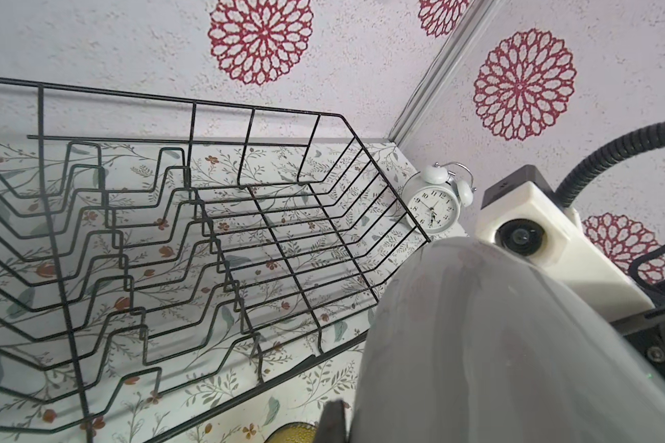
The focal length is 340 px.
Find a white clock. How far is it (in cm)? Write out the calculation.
Location: (438, 192)
Endpoints: (424, 167), (458, 220)
Size in pixels = √((458 − 424)² + (220 − 167)²) = 63 px
Physical size ≈ 11.6 cm
Distance = focal length × physical size ÷ size in pixels = 340 × 11.6 ÷ 63 = 62.6 cm
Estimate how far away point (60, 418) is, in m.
0.27
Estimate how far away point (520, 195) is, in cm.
15.5
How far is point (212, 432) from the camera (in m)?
0.31
